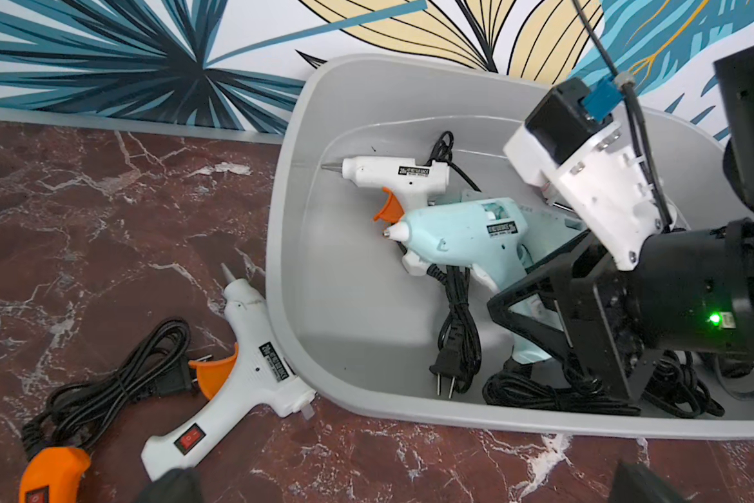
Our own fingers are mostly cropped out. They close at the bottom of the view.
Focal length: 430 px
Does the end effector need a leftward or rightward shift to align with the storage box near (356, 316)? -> left
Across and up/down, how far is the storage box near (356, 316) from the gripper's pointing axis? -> Left by 39 millimetres, down by 129 millimetres.
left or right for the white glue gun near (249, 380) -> left
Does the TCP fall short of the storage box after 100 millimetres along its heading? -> Yes.
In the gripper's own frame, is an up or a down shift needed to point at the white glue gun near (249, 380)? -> Down.
